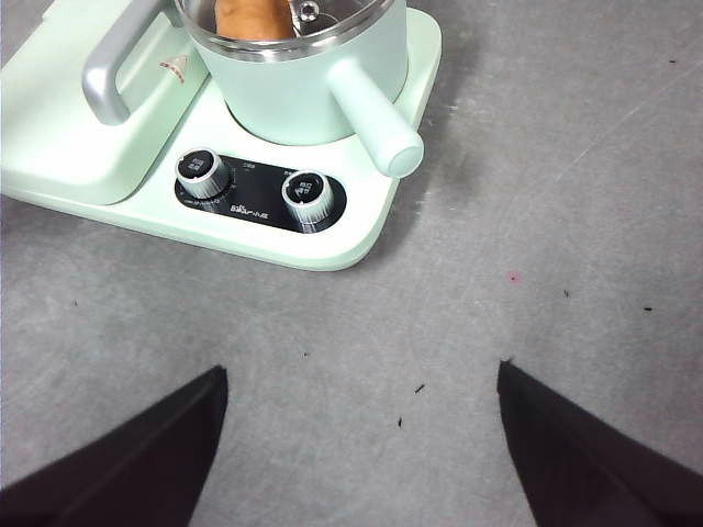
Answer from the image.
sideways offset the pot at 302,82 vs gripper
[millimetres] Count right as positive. -38
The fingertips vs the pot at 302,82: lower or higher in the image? lower
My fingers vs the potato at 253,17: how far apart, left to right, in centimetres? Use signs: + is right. -7.2
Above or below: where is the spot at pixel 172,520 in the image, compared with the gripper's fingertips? below
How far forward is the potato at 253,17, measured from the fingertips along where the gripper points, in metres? 0.265
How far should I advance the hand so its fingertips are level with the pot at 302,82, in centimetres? 23.6
